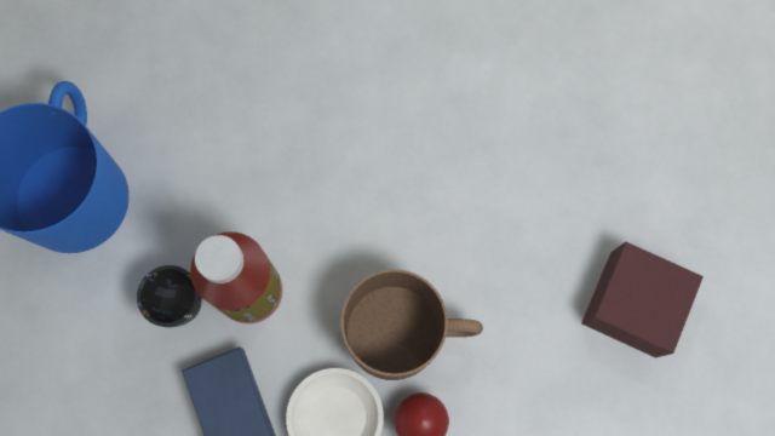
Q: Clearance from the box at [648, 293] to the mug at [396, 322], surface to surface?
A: roughly 9 cm
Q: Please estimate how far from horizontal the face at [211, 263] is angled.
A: roughly 0 degrees
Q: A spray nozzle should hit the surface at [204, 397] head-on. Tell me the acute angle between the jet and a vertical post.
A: roughly 0 degrees
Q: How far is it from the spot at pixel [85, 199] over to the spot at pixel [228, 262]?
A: roughly 14 cm
